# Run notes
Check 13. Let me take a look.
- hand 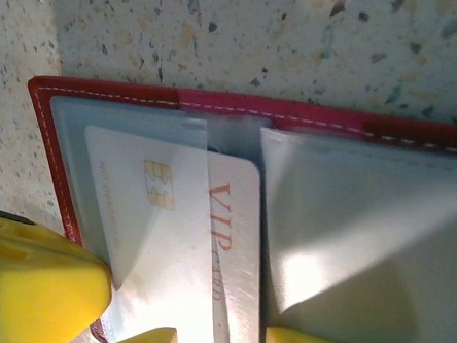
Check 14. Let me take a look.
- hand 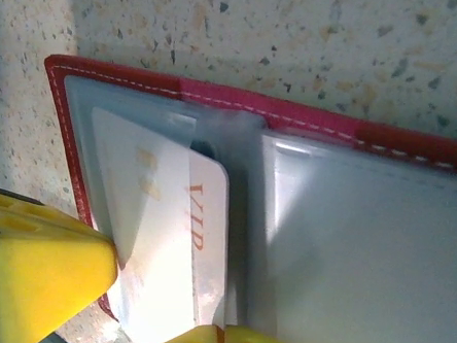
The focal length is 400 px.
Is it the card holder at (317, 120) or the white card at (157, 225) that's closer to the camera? the card holder
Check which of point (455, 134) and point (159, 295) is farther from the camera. point (159, 295)
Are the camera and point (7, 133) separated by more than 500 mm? no
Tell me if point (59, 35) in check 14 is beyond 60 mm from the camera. yes
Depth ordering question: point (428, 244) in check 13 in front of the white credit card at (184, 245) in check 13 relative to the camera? yes
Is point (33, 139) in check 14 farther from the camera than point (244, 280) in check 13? yes
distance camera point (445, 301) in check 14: 67 mm
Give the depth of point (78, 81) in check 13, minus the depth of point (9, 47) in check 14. -42 mm
